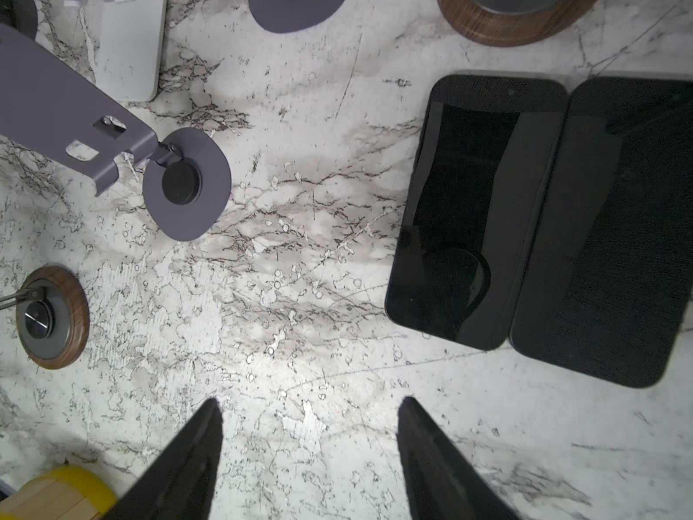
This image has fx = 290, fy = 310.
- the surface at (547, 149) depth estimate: 17.9 centimetres.
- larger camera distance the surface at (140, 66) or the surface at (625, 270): The surface at (140, 66).
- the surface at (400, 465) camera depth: 20.7 centimetres.
